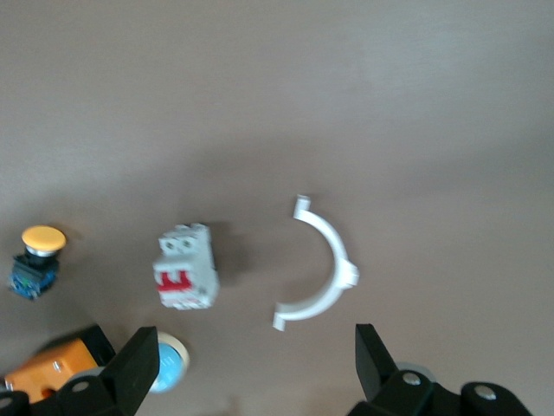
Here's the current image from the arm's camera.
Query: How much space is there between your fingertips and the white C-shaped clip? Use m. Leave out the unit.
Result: 0.202
